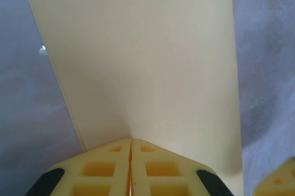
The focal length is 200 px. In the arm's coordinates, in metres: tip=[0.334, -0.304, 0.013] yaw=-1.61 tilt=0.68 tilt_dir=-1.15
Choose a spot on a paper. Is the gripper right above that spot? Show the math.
Paper: pixel (143, 52)
Spot straight below the gripper: (131, 148)
Offset right in the picture ≈ 0.005 m
Offset up in the picture ≈ 0.044 m
Picture right, in the arm's axes = (cos(yaw), sin(yaw)) = (cos(-1.61), sin(-1.61)) = (-0.039, -0.999)
Picture up, in the arm's axes = (-sin(yaw), cos(yaw)) = (0.999, -0.039)
Move = offset right * picture right + offset up * picture up = 0.005 * (-0.039, -0.999) + 0.044 * (0.999, -0.039) = (0.044, -0.007) m
New position = tip + move = (0.334, -0.304) + (0.044, -0.007) = (0.378, -0.311) m
Length of the move = sqrt(0.044^2 + (-0.007)^2) = 0.045 m
Lined up (within 0.02 m)? 0.045 >= 0.02, so no
